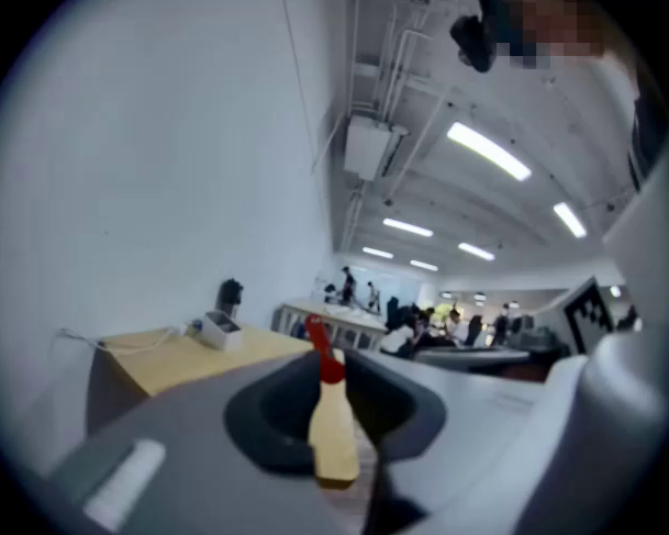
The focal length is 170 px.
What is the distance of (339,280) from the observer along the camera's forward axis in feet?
16.330

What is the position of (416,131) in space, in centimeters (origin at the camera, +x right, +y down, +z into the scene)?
(117.5, -193.9, 184.0)

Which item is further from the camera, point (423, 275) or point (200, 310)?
point (423, 275)

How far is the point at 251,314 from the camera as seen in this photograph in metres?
0.993

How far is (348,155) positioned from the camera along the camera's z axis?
2.050 metres

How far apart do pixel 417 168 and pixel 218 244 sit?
10.922ft

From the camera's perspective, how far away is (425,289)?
4863mm

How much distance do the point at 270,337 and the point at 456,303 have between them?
563.9 centimetres

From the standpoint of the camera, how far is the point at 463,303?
4381 millimetres

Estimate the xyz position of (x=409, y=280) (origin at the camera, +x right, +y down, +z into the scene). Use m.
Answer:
(2.317, 0.402, 4.884)

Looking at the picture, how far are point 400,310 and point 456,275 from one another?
3.272m

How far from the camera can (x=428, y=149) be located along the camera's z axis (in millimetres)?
2137

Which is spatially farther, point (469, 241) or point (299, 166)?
point (469, 241)

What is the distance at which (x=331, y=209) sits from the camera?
11.444 ft

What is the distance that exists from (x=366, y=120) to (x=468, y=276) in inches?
209.78

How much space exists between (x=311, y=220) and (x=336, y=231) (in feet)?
9.985

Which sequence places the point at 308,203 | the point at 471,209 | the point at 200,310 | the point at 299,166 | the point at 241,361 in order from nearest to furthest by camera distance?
the point at 241,361
the point at 200,310
the point at 299,166
the point at 308,203
the point at 471,209

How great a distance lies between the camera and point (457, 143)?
1.787 metres

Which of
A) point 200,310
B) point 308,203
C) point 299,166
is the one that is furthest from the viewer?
point 308,203

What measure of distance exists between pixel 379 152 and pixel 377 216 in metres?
2.972

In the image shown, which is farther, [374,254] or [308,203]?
[374,254]

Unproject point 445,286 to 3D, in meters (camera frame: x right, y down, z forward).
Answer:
(3.565, 0.583, 4.752)

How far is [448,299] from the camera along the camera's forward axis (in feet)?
15.022
